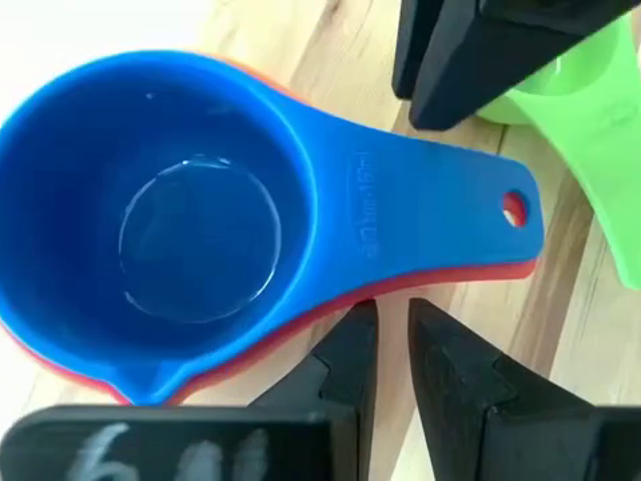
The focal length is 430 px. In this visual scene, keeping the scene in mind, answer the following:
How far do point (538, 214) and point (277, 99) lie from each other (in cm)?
7.5

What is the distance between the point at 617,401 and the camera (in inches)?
6.03

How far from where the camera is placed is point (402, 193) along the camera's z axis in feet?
0.333

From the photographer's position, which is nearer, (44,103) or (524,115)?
(44,103)

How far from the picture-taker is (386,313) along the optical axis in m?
0.157

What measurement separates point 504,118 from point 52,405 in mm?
188

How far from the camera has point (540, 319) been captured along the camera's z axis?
0.518ft

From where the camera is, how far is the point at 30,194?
108mm

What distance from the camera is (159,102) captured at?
0.372 feet

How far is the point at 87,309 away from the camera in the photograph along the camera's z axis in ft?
0.370

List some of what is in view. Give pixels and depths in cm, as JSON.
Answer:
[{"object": "blue plastic measuring cup", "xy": [194, 221], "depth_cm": 13.7}, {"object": "red cup", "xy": [460, 274], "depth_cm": 10.6}]

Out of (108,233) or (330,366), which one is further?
(108,233)

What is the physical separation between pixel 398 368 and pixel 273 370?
45mm

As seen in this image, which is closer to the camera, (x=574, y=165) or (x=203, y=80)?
(x=203, y=80)

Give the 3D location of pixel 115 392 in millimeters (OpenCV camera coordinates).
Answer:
(-42, 31, 92)

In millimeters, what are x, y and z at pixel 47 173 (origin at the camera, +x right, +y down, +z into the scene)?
(-66, -16, 111)

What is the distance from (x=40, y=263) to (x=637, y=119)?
0.605ft

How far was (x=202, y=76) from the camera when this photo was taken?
0.343 feet
